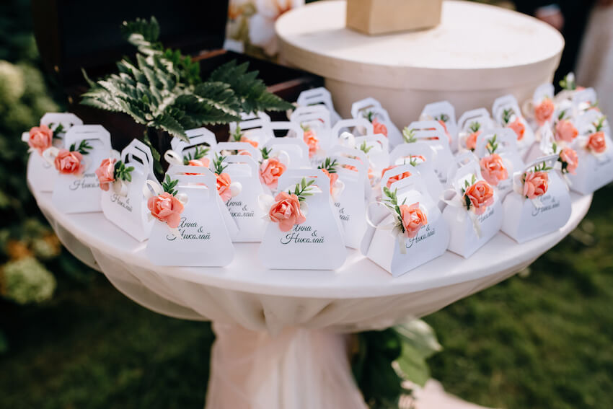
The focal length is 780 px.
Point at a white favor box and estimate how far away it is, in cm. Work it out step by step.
Pixel: (415, 246)
Edge pixels: (396, 276), (416, 172)
Size in the image = √((416 - 396)² + (276 - 172)²) = 106 px
Actual size ≈ 10.4 cm
Depth = focal length · actual size / size in the image = 780 · 10.4 / 106 = 76.5 cm
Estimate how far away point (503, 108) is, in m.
0.94
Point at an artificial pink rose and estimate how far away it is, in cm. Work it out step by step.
Pixel: (286, 211)
Edge pixels: (283, 192), (290, 229)
Size in the image = √((290 - 283)² + (229 - 192)²) = 38 px
Actual size ≈ 3.6 cm
Depth = focal length · actual size / size in the image = 780 · 3.6 / 38 = 73.9 cm
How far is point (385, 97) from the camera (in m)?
0.97
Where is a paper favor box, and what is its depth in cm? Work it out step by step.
Pixel: (538, 210)
Edge pixels: (512, 238), (561, 178)
Size in the image = √((561 - 512)² + (238 - 178)²) = 77 px
Actual size ≈ 8.2 cm
Depth = focal length · actual size / size in the image = 780 · 8.2 / 77 = 83.1 cm
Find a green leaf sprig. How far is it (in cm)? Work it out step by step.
Pixel: (394, 205)
Edge pixels: (386, 187), (404, 231)
Size in the image = √((404 - 386)² + (231 - 187)²) = 48 px
Actual size ≈ 4.5 cm
Depth = focal length · actual size / size in the image = 780 · 4.5 / 48 = 73.1 cm
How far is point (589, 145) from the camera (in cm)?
91.5
